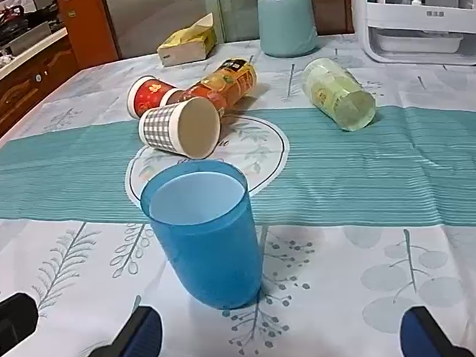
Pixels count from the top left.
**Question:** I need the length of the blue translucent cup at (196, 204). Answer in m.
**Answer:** 0.110 m.

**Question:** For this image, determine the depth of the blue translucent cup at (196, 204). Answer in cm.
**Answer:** 22.1 cm.

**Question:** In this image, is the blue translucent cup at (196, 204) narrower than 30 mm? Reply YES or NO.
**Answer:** NO.

